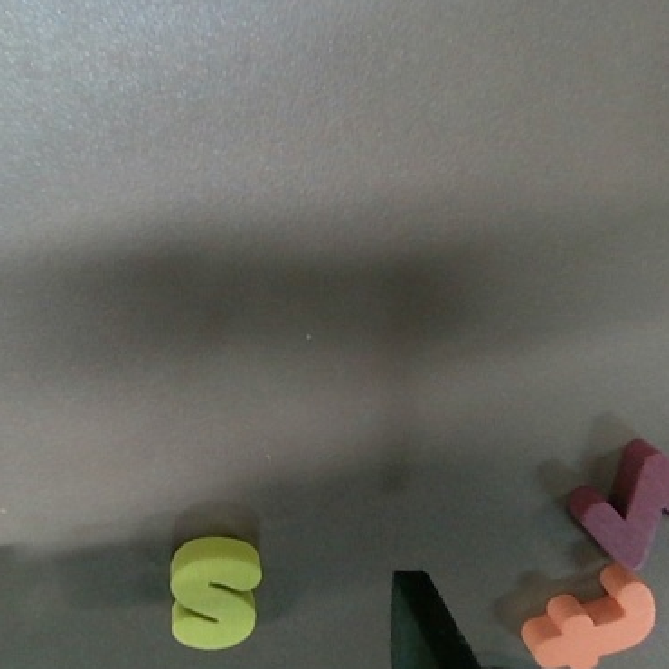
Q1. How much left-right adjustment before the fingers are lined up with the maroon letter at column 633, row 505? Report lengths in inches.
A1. 4.0 in to the right

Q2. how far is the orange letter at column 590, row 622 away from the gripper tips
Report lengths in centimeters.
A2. 9.7 cm

